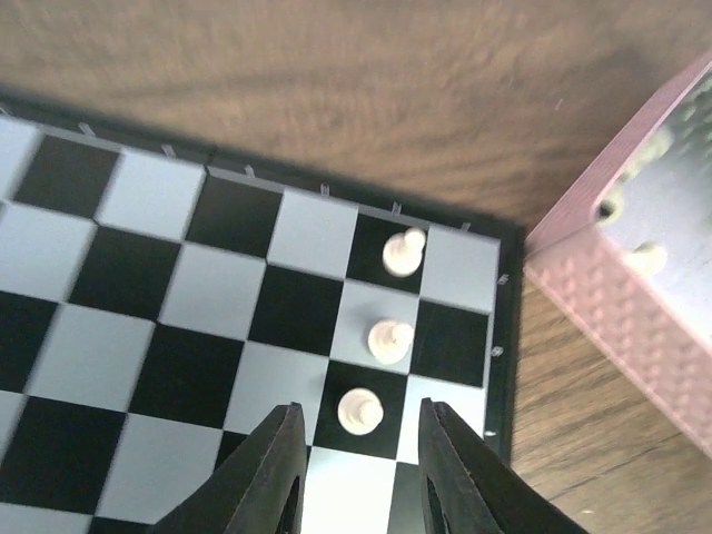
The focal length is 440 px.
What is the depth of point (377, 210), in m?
0.186
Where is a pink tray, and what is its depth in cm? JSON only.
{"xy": [649, 322], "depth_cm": 17.4}
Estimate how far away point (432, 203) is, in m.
0.193
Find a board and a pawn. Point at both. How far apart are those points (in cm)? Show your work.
Board: at (194, 286), depth ≈ 16.2 cm
Pawn: at (404, 247), depth ≈ 16.9 cm
Offset in the image plane ≈ 8.0 cm
Depth offset = 16.9 - 16.2 = 0.7 cm
Straight-line distance = √(offset in the image plane² + depth offset²) = √(8.0² + 0.7²) = 8.0 cm
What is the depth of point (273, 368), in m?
0.160
